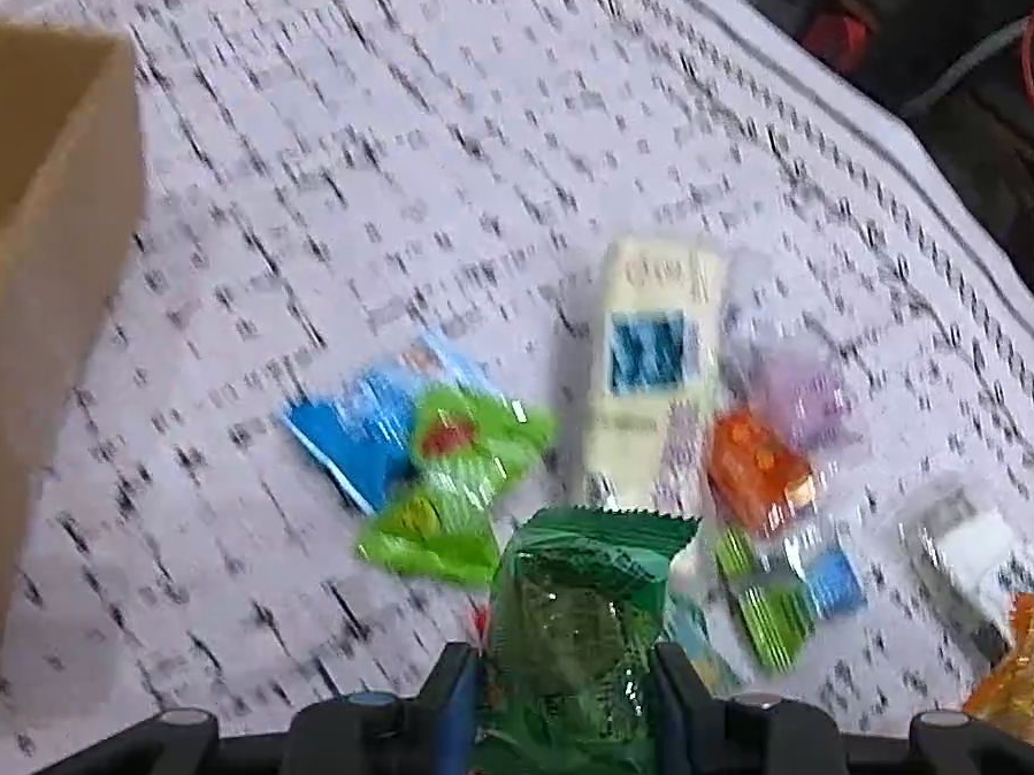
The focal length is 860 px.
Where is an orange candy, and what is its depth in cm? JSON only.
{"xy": [753, 467], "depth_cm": 27.1}
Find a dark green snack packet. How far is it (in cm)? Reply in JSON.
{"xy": [576, 645], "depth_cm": 13.0}
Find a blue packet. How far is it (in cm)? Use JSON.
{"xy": [352, 427], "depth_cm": 25.8}
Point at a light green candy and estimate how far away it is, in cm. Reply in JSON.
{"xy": [451, 496], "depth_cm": 24.3}
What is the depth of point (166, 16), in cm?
36.0
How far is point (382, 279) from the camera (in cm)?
30.8
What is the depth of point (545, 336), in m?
0.310
